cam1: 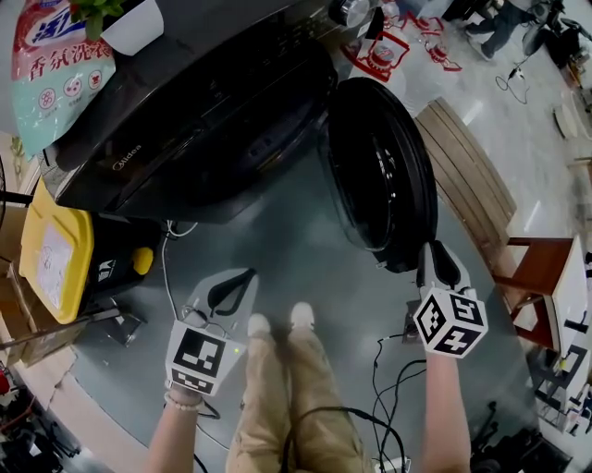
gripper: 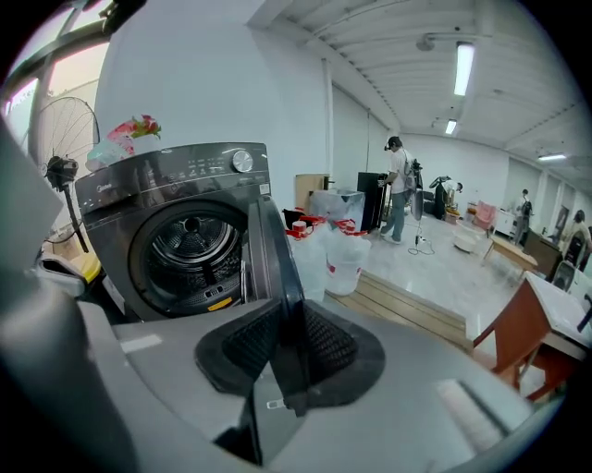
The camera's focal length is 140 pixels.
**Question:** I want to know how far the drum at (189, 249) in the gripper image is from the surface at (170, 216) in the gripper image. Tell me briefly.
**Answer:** 56.6 cm or so.

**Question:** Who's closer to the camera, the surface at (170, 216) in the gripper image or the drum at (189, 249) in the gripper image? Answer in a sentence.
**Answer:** The surface at (170, 216) in the gripper image is in front.

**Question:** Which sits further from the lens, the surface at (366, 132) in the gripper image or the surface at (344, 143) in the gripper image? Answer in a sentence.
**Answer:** The more distant is the surface at (366, 132) in the gripper image.

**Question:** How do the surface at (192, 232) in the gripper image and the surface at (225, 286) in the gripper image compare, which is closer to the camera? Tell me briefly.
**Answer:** Going with the surface at (225, 286) in the gripper image.

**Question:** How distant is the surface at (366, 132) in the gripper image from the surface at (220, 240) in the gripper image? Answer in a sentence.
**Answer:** I get 337.0 cm.

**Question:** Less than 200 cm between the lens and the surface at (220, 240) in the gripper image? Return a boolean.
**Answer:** true

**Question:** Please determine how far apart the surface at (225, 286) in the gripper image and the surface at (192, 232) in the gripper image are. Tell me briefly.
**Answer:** About 47.0 cm.

